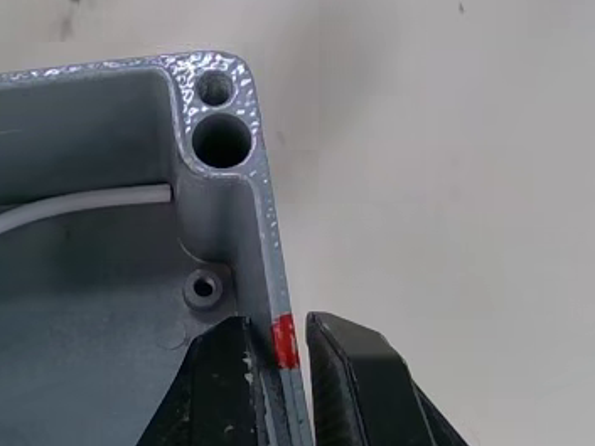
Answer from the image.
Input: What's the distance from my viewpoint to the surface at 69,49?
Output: Roughly 13.1 cm
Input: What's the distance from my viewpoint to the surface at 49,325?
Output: Roughly 10.8 cm
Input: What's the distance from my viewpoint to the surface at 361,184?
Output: Roughly 12.9 cm
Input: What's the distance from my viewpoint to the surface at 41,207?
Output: Roughly 10.8 cm
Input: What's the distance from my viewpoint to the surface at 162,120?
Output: Roughly 9.3 cm
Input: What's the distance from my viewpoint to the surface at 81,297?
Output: Roughly 11.0 cm
